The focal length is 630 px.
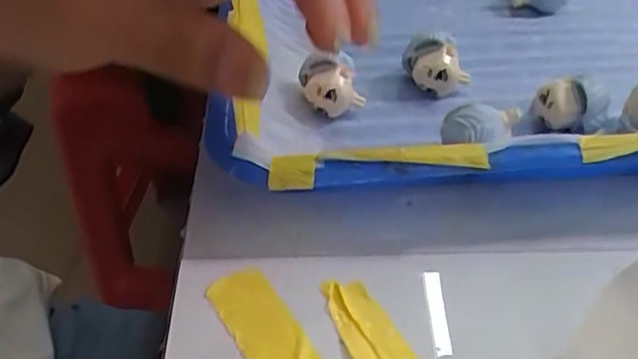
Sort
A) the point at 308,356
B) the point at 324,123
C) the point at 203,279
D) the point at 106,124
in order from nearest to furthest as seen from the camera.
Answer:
the point at 308,356
the point at 203,279
the point at 324,123
the point at 106,124

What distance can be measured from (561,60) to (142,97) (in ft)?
1.678

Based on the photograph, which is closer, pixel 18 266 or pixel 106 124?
pixel 18 266

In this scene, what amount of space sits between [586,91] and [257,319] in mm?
151

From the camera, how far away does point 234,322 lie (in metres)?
0.204

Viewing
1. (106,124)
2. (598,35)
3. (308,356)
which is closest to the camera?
(308,356)

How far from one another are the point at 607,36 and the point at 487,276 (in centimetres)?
15.7

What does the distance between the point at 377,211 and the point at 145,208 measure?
0.621 metres

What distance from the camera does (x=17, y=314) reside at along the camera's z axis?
1.128ft

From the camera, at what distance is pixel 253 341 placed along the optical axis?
199mm

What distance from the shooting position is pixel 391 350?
0.197 meters

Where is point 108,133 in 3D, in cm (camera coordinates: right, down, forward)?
(-25.1, -5.5, 75.5)

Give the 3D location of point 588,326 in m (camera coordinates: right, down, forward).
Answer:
(0.073, 0.040, 0.168)

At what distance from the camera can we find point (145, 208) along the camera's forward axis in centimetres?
79.9

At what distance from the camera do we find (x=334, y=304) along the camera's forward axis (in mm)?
207

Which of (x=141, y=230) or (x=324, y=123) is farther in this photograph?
(x=141, y=230)

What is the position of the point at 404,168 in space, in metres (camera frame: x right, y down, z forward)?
(0.030, -0.004, 0.216)

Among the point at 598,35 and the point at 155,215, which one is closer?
the point at 598,35

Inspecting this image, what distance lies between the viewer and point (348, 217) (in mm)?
225

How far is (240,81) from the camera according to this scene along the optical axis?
0.536ft

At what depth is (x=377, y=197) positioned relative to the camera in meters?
0.225

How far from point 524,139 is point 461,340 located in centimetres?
8.5

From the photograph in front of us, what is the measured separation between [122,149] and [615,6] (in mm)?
603
